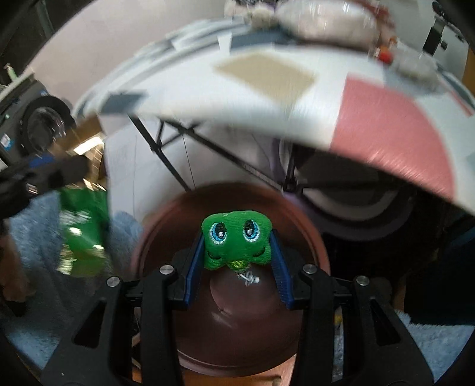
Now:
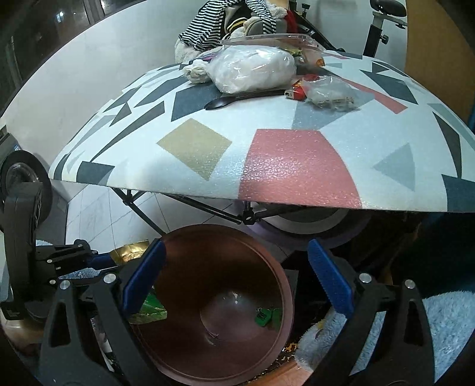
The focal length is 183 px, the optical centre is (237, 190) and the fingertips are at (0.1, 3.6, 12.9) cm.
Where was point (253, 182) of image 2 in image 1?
[349, 131]
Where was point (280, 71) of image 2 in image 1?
[364, 29]
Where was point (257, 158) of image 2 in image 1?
[353, 105]
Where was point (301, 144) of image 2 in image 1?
[398, 106]
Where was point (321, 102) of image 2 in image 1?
[410, 72]
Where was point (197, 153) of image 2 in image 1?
[272, 84]
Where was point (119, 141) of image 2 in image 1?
[158, 73]
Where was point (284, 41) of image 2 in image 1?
[365, 5]
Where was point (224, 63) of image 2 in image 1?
[303, 4]
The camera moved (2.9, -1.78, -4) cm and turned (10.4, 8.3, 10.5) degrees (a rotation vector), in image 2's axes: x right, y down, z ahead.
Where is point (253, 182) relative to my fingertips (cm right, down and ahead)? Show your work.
Match in image 1: (349, 131)
Lens distortion: too large to triangulate
Estimated depth ≈ 12.7 cm
Right of the camera = (x - centre x) * depth / focal length = (253 - 237) * 12.7 / 183 = 1.1 cm
Down from the camera = (y - centre y) * depth / focal length = (182 - 190) * 12.7 / 183 = -0.6 cm
From the fingertips = (right, down, depth) - fingertips = (1.1, -0.6, 12.7) - (0.1, 3.6, 12.9) = (1.0, -4.2, -0.2) cm
If I closed now, would that point be between the fingertips? no
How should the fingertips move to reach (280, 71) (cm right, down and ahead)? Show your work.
Match in image 1: (364, 29)
Lens distortion: too large to triangulate
Estimated depth ≈ 17.6 cm
Right of the camera ≈ 5.0 cm
Down from the camera ≈ -13.9 cm
From the fingertips = (right, down, depth) - fingertips = (5.0, -13.9, 17.6) - (0.1, 3.6, 12.9) = (4.9, -17.5, 4.7) cm
If I closed now, would that point be between the fingertips? no
